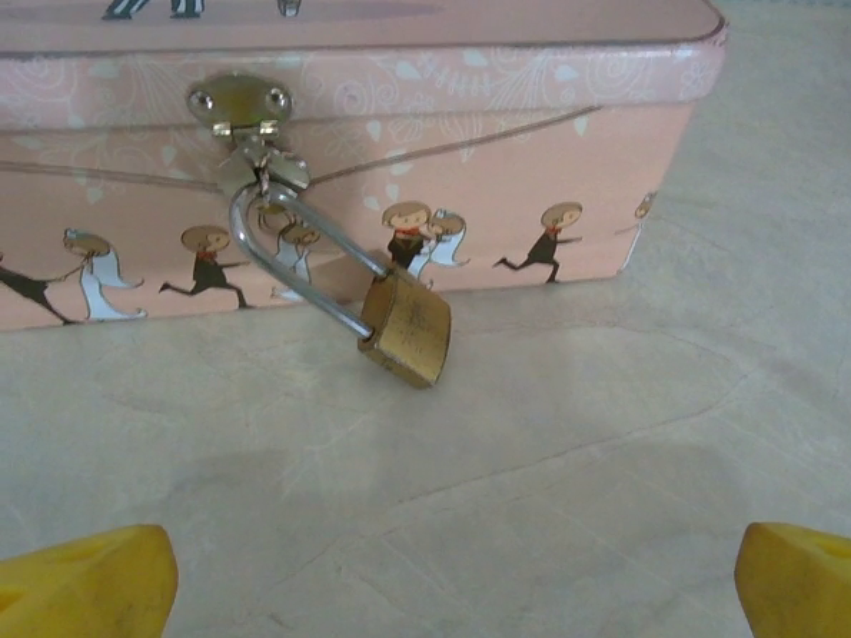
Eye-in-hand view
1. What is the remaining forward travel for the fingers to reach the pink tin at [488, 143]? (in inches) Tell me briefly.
The pink tin at [488, 143]: 3.4 inches.
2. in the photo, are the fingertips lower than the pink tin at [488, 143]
Yes.
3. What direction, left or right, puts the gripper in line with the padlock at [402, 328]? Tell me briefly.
The padlock at [402, 328]? left.
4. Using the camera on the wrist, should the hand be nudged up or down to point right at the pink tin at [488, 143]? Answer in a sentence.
The answer is up.
